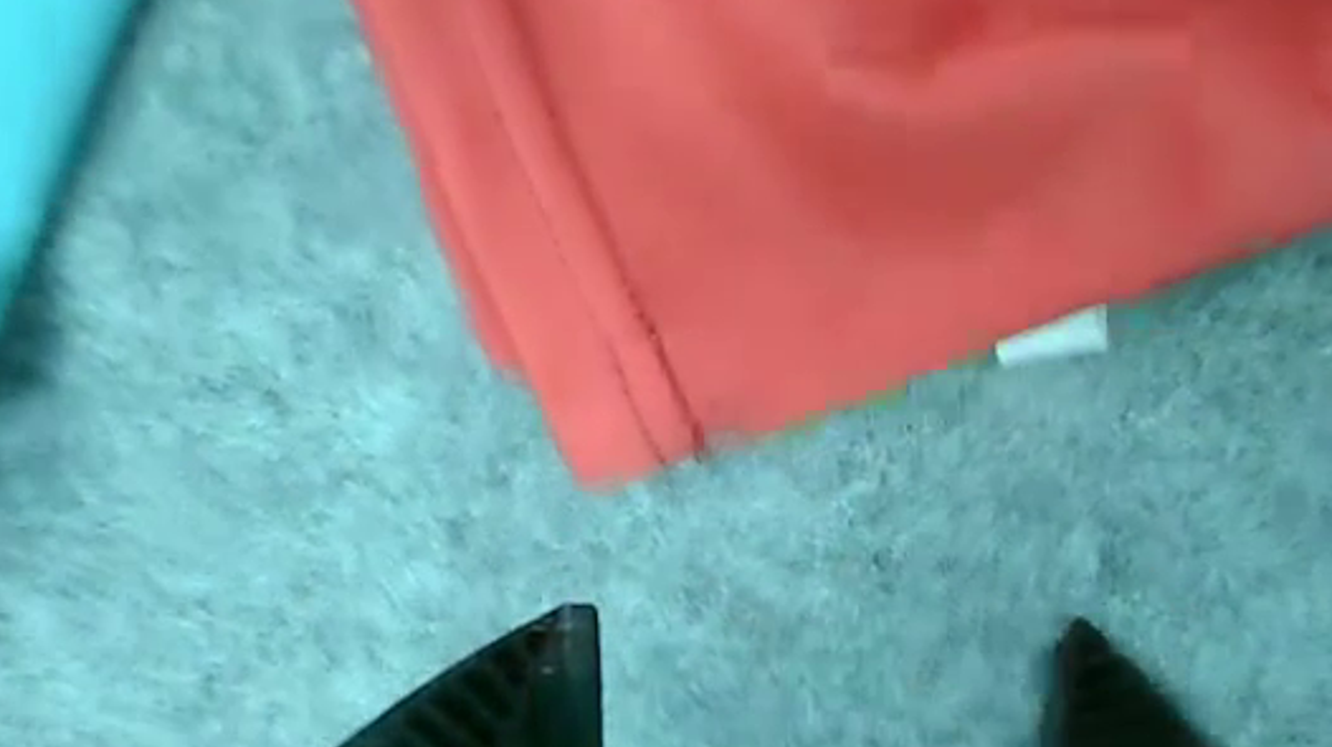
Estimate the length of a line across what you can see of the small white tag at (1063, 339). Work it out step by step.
Real span ≈ 1.6 cm
Opposite edges: (999, 361), (1107, 325)
Apparent span = sqrt((1107 - 999)^2 + (361 - 325)^2) = 114 px
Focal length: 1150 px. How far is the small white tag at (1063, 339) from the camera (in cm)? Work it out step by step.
Depth = focal length * real span / apparent span = 1150 * 1.6 / 114 = 16.1 cm
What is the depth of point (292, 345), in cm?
16.5
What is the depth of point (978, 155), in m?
0.150
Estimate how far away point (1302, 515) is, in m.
0.179
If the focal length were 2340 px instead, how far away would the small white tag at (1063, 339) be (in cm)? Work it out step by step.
Depth = focal length * real span / apparent span = 2340 * 1.6 / 114 = 32.8 cm
